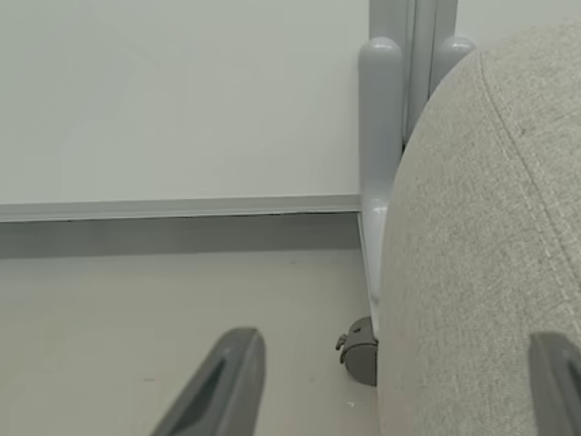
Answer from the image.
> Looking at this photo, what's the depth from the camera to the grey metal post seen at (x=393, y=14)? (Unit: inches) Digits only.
23.1
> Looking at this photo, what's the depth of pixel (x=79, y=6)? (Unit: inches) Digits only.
23.5
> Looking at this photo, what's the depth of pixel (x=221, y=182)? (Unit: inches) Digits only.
26.9
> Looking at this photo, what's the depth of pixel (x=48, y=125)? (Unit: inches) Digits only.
25.9
